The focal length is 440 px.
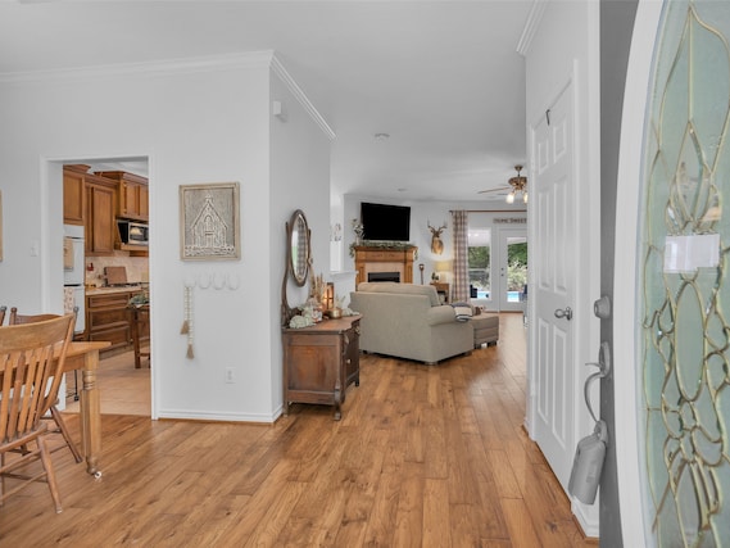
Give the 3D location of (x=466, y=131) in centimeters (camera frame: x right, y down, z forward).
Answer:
(115, -161, 488)

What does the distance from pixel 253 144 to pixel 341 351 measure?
5.42 feet

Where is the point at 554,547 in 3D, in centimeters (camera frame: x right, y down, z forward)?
(76, 109, 172)

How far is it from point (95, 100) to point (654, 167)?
12.3ft

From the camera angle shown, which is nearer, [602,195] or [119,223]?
[602,195]

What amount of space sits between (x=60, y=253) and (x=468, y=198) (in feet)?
25.6

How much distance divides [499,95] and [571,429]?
293cm

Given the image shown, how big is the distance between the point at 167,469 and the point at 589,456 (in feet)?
7.40

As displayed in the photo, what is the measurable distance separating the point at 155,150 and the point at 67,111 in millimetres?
799

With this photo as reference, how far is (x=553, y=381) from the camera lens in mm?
2331

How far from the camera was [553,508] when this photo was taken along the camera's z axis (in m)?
1.99

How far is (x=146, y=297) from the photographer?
5.26 meters

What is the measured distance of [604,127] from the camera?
129 centimetres

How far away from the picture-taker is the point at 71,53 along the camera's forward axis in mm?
3088

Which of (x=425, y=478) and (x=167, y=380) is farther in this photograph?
(x=167, y=380)

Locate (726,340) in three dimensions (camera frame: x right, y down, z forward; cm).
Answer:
(61, 11, 72)

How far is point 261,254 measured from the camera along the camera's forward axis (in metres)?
3.18

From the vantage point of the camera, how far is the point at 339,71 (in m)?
3.35

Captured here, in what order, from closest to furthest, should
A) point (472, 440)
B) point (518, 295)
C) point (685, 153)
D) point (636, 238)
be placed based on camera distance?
point (685, 153) < point (636, 238) < point (472, 440) < point (518, 295)

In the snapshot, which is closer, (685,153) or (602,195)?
(685,153)

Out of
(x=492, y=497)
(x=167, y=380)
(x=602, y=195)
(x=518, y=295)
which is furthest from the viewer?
(x=518, y=295)

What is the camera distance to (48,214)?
138 inches

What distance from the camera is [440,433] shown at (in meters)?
2.93
